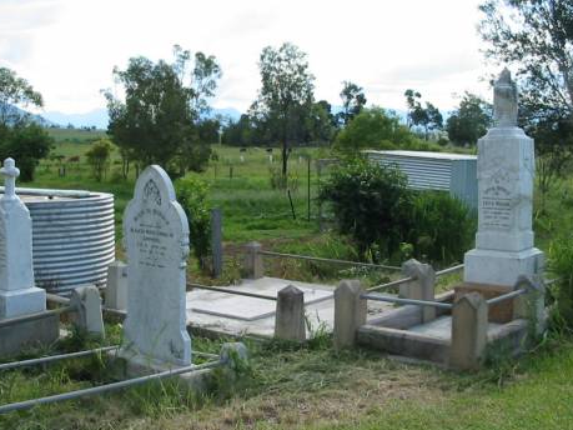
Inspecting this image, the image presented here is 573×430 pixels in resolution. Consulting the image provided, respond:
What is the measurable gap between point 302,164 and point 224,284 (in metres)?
40.8

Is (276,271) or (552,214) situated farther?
(552,214)

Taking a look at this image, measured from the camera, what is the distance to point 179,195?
13.0 metres

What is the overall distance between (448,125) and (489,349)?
65.4m

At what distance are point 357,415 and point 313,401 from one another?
446 mm

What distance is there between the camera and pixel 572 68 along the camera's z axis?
20708 millimetres

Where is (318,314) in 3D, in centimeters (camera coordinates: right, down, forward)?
(40, 123, 984)

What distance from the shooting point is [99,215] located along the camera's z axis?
1090 cm

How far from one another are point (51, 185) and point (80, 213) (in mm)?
21823

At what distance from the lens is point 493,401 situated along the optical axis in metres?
6.21

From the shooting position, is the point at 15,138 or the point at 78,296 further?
the point at 15,138

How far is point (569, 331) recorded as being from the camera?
8399 mm

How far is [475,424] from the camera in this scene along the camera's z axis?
18.6 feet

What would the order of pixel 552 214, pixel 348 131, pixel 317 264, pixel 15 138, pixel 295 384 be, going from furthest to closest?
pixel 15 138
pixel 348 131
pixel 552 214
pixel 317 264
pixel 295 384

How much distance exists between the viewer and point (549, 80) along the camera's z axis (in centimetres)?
2108

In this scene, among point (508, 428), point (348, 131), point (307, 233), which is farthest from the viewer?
point (348, 131)

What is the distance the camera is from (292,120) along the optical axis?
37.3 metres

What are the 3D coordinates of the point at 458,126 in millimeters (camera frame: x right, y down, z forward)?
(13846, -7081, 64715)

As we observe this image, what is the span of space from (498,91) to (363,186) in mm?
4700

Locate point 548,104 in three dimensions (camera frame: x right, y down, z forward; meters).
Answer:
(6.87, -2.90, 21.19)

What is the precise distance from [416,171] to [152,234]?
11853mm

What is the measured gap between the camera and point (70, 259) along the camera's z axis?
1055 cm

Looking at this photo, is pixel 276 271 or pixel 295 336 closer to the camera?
pixel 295 336
